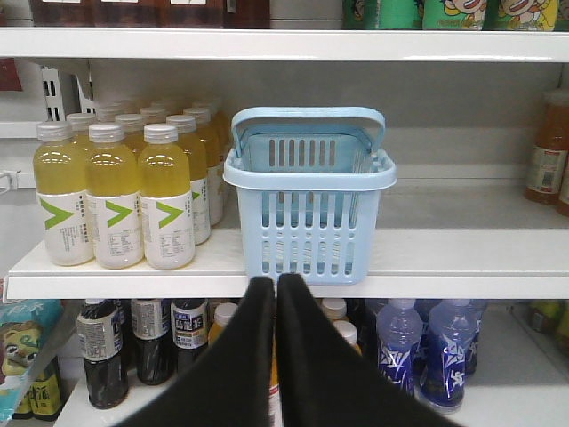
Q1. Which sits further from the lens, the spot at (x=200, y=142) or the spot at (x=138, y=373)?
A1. The spot at (x=138, y=373).

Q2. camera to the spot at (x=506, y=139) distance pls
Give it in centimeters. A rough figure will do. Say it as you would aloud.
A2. Eighty-six centimetres.

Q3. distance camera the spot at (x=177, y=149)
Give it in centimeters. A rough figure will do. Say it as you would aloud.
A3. Fifty-five centimetres.

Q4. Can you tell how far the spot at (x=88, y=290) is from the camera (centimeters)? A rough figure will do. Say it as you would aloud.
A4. Fifty-seven centimetres.

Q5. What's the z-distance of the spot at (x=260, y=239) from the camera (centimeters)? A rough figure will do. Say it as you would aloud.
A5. Fifty-one centimetres.

